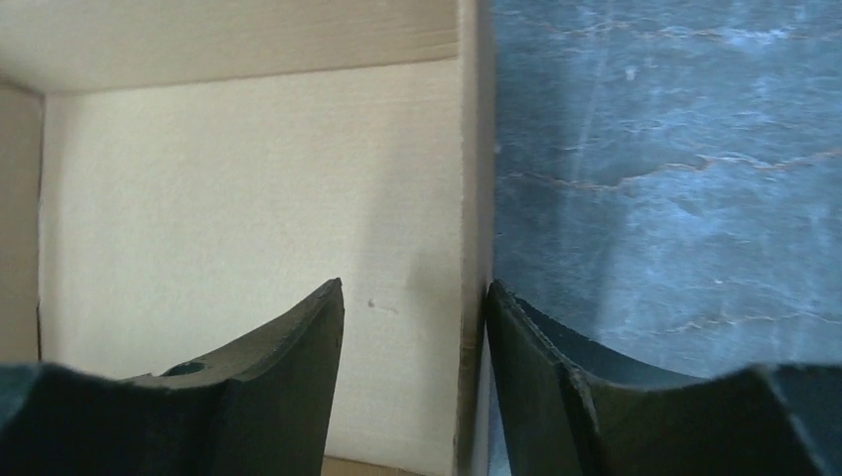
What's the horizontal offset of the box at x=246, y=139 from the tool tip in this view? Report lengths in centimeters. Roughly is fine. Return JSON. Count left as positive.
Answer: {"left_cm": 8}
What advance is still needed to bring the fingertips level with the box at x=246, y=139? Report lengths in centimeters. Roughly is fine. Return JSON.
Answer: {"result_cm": 9}
